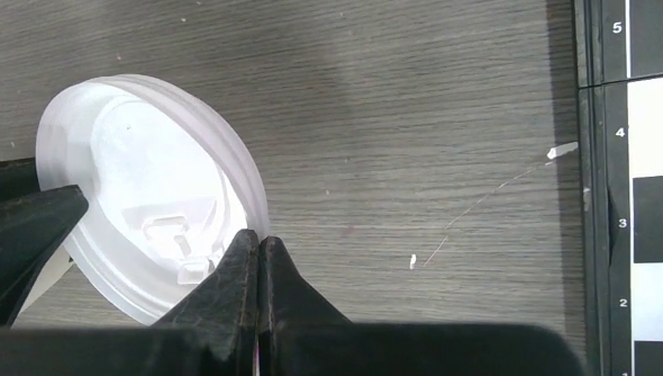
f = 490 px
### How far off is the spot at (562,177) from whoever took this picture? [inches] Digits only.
8.7

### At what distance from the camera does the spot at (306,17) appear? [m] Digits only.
0.220

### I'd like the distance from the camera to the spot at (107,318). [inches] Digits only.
12.4

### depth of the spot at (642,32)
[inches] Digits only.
7.0

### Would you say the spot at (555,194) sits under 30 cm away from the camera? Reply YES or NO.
YES.

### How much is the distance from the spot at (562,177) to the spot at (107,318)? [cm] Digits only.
28.3

